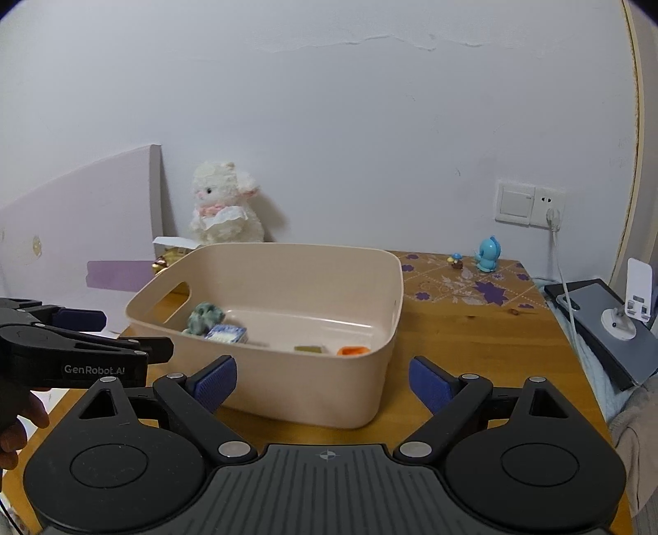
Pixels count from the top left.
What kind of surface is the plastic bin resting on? A wooden tabletop
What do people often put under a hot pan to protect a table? A trivet
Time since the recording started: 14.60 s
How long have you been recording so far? I have been recording for 14.60 seconds.
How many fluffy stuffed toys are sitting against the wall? One
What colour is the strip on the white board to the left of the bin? Purple
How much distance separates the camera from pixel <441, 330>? about 42.8 cm
